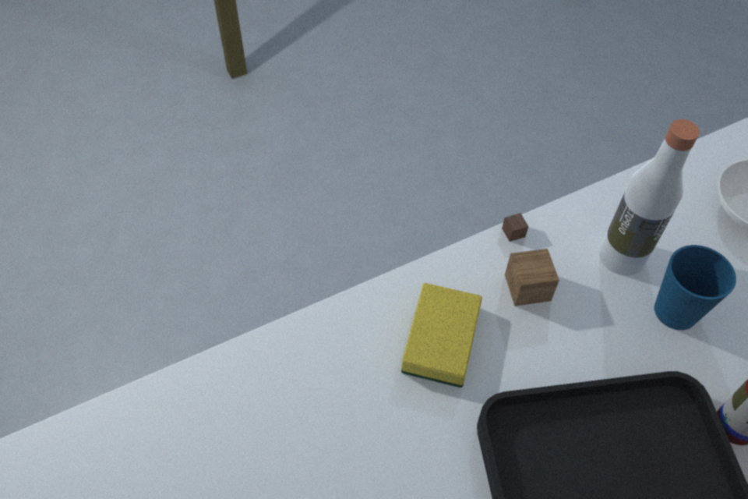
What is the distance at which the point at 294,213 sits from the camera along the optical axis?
1860mm

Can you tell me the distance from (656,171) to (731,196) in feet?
0.885

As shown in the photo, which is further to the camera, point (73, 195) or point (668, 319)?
point (73, 195)

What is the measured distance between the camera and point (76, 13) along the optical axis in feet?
7.555

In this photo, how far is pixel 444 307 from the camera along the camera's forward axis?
890 millimetres

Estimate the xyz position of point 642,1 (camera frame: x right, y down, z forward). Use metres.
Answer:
(0.853, -0.788, 2.380)

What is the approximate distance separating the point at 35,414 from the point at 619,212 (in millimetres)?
1245

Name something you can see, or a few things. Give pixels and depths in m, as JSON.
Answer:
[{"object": "cube", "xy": [515, 227], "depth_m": 0.967}, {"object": "cup", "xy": [697, 278], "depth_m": 0.904}]

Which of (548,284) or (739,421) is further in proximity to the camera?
(548,284)

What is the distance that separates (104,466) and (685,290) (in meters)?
0.664

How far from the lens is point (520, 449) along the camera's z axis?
32.11 inches

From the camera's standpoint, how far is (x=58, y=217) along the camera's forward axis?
184.1 cm

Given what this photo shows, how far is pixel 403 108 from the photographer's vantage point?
2081 millimetres

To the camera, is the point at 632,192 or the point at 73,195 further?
the point at 73,195

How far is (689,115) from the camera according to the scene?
208.1 cm

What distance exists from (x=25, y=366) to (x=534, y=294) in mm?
1188

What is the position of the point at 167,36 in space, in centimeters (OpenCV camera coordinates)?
(-62.0, -63.9, 224.7)

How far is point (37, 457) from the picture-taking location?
0.806m
